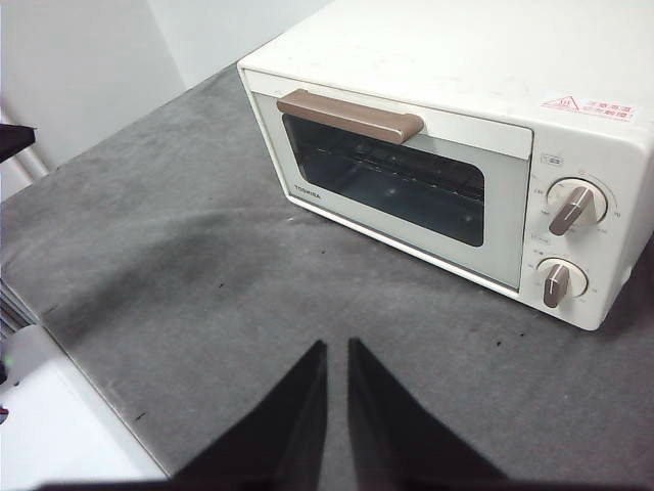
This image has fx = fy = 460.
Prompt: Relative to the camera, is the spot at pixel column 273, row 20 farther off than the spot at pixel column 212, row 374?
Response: Yes.

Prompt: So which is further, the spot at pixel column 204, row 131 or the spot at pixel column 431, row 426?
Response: It's the spot at pixel column 204, row 131.

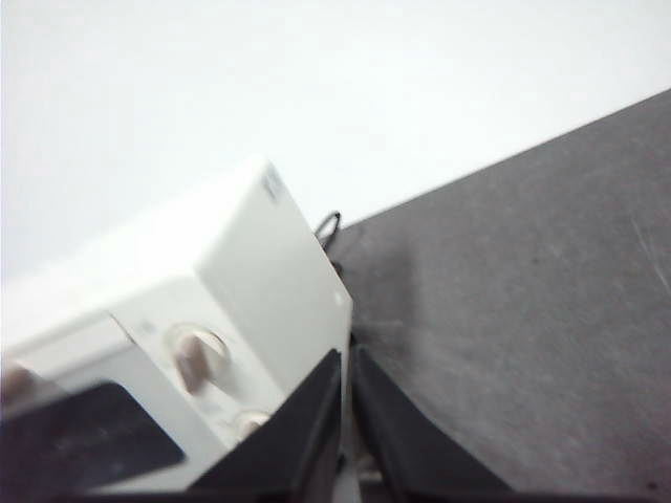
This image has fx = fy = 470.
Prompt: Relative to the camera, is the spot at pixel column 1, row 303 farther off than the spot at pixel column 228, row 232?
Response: Yes.

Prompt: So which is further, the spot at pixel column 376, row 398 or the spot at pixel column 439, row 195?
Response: It's the spot at pixel column 439, row 195.

